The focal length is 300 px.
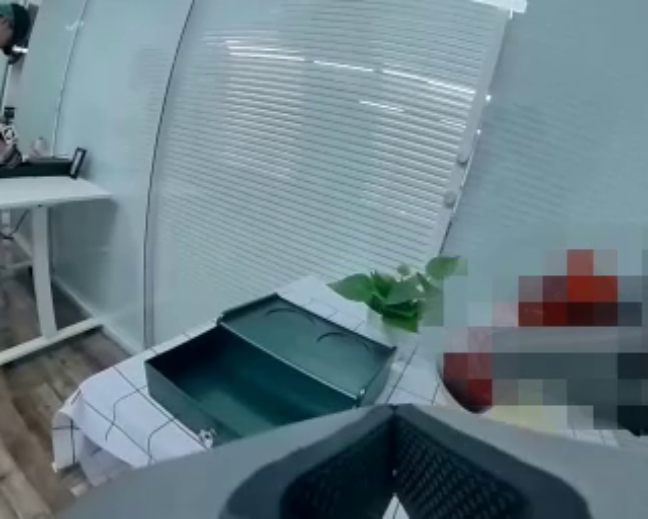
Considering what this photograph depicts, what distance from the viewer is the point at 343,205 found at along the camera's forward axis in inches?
33.75

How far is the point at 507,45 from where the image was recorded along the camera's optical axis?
582 mm

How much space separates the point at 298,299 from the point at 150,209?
86.0 centimetres

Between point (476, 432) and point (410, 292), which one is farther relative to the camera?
point (410, 292)

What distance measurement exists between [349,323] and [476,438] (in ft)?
2.034

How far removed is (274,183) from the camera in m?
0.944

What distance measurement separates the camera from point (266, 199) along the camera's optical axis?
0.967 m

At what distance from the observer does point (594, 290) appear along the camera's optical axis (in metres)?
0.111

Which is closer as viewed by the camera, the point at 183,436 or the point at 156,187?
the point at 183,436

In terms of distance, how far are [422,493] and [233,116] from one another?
1.098 metres

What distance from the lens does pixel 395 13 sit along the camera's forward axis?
27.02 inches

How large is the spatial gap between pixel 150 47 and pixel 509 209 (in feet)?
4.866

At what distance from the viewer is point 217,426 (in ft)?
1.010

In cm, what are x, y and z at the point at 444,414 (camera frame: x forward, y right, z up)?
(9.4, 4.0, -5.5)

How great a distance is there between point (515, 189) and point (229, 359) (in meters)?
0.718

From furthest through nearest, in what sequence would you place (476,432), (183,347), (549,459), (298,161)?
1. (298,161)
2. (183,347)
3. (476,432)
4. (549,459)

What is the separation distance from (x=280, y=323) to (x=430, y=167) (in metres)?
0.536

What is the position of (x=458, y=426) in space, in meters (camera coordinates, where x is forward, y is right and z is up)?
(0.081, 0.040, -0.052)

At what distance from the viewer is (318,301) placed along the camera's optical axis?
0.762 m

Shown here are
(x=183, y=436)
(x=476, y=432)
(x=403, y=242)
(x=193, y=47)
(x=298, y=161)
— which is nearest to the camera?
(x=476, y=432)

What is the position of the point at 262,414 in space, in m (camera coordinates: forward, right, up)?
(0.387, -0.087, -0.204)

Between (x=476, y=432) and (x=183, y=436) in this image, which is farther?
(x=183, y=436)

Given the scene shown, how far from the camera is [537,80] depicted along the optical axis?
1.860 ft
